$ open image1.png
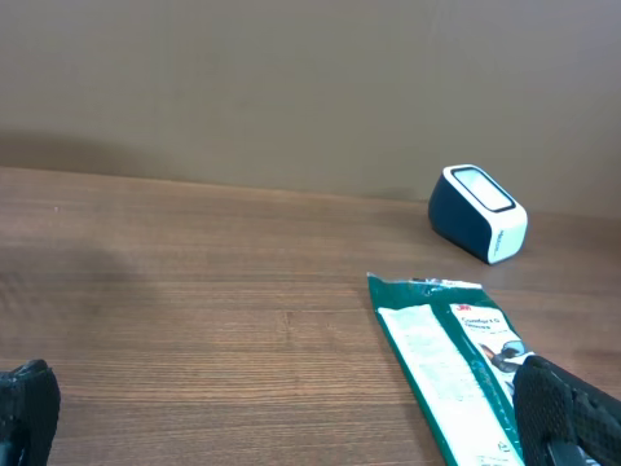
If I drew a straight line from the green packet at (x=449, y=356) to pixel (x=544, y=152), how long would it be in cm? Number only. 47.4
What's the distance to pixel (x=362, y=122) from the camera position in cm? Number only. 60.6
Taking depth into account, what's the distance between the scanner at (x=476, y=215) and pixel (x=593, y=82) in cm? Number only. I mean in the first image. 30.7
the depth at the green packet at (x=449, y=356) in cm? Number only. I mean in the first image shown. 35.5
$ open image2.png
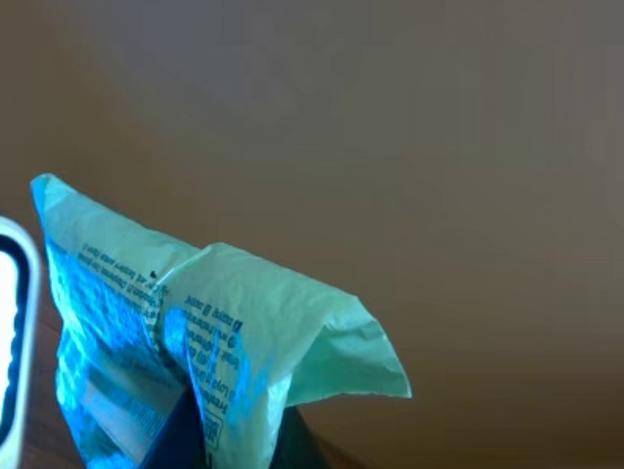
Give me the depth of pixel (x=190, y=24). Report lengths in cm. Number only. 19.1
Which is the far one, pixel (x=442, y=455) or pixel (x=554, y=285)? pixel (x=442, y=455)
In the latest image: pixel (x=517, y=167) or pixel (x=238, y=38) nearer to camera pixel (x=238, y=38)
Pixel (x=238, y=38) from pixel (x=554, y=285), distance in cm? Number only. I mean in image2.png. 26.0
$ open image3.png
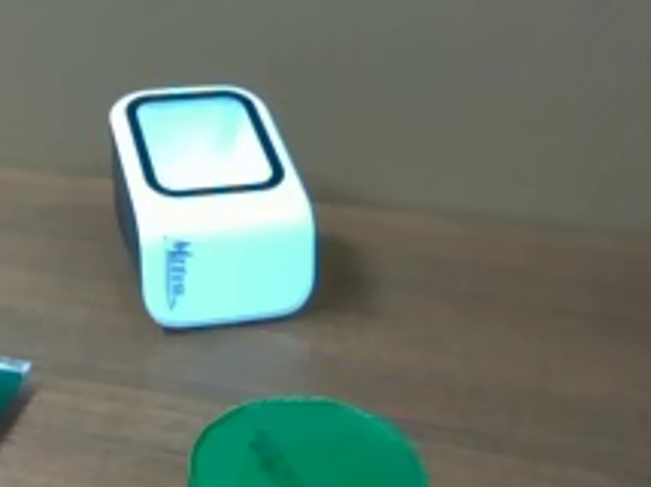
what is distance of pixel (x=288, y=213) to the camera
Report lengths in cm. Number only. 49.3
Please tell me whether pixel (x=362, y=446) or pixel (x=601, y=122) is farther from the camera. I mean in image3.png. pixel (x=601, y=122)
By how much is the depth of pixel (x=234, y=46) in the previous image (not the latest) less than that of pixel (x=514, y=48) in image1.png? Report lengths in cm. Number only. 38.5
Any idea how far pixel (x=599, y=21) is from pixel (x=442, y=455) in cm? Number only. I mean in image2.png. 50.9
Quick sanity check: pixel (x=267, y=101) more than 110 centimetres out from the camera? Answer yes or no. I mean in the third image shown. no
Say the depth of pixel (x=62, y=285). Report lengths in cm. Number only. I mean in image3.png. 52.0
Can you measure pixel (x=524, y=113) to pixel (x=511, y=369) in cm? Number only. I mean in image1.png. 43.6
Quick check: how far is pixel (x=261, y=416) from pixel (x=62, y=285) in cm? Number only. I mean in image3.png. 25.9
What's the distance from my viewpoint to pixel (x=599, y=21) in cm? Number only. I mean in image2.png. 20.3
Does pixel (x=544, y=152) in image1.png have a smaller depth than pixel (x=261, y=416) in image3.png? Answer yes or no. no
